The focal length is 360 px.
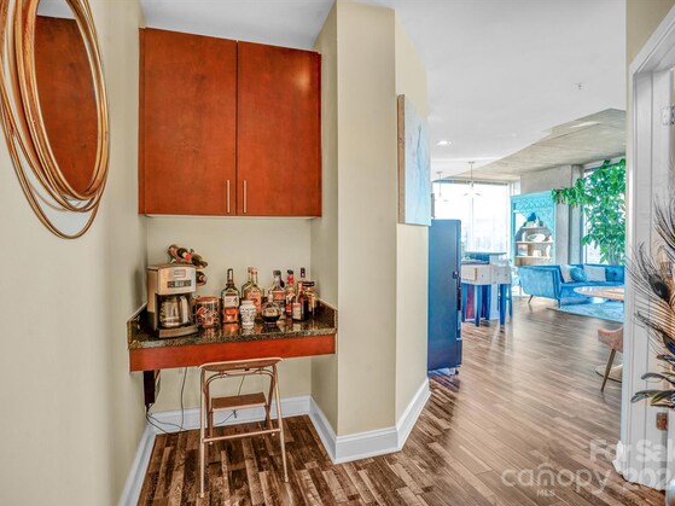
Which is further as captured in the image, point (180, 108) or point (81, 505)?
point (180, 108)

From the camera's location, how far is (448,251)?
3.39 m

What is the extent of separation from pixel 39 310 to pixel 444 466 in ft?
7.08

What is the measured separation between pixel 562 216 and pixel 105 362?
8.82m

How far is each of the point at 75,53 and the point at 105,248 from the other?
73cm

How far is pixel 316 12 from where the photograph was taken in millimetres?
2217

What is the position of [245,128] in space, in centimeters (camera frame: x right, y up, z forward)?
(-58, 78, 225)

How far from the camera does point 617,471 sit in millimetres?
2104

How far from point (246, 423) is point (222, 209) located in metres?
1.58

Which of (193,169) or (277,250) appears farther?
(277,250)

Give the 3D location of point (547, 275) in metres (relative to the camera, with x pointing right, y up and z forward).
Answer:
(3.92, -0.43, 6.86)

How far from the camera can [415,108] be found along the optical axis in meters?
2.73

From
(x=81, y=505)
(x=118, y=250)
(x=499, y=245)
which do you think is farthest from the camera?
(x=499, y=245)

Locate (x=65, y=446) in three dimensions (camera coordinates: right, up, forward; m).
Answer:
(-0.82, -0.58, 1.07)

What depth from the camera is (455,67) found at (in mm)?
3042

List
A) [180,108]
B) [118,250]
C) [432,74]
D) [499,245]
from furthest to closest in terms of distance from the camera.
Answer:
[499,245]
[432,74]
[180,108]
[118,250]

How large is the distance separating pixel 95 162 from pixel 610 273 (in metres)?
8.11

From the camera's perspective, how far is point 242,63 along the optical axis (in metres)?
2.24

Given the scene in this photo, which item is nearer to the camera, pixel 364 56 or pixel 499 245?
pixel 364 56

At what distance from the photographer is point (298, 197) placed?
236 centimetres

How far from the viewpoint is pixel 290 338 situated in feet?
6.88

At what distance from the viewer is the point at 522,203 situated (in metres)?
8.83

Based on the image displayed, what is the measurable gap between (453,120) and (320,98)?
2604 millimetres
